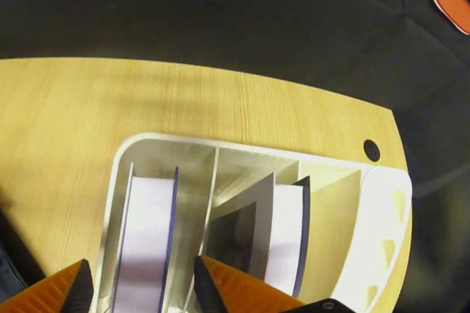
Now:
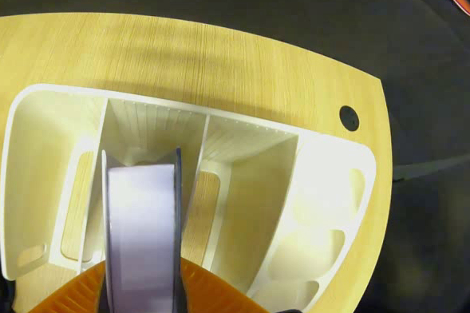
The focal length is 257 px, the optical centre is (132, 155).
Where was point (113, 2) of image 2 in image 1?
[165, 51]
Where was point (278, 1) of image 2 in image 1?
[311, 50]
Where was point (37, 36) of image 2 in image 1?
[86, 80]
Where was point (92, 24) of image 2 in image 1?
[141, 71]
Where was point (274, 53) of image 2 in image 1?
[301, 96]
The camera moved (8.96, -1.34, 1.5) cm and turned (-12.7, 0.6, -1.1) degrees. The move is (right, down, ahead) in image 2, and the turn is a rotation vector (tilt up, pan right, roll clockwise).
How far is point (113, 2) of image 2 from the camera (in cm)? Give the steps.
Same point in image 1: (165, 51)
Lens distortion: too large to triangulate
Depth by eye ≈ 35.2 cm
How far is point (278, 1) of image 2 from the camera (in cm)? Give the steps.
Same point in image 1: (311, 50)
Lens distortion: too large to triangulate
Depth by eye ≈ 24.5 cm
